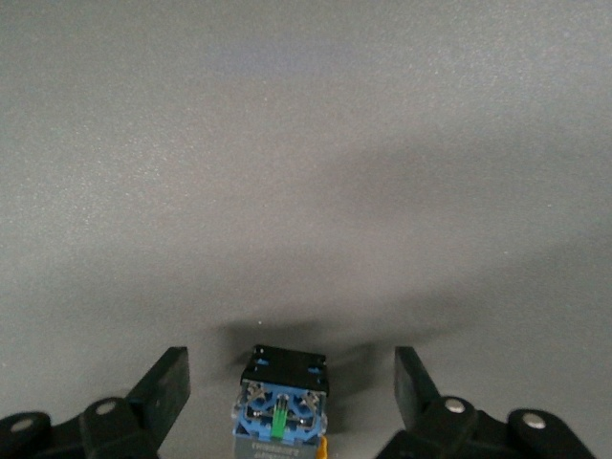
**How far is pixel <42, 157> located from pixel <545, 387>, in inches? Number only.**
9.7

**How far away does pixel <375, 131> sit from the point where this was shot, in inches? Number only.**
6.0

**From the camera, how far is pixel <221, 273>, in inches? Number only.**
6.4

**How far does pixel <363, 235> sit from pixel <457, 311>, in inches? Number only.**
2.1

**If you stretched a string from pixel <375, 131> straight to pixel <221, 273>, how long would it be, in inches? Number only.**
3.5

**Is pixel <42, 157> out past 10 inches from the camera? True or false?**
false

**Along the viewing direction, how far away is pixel <363, 235>, in inches? Number only.**
6.2

**What is the distance between the camera and pixel <457, 311>, in inches? Number only.**
6.4

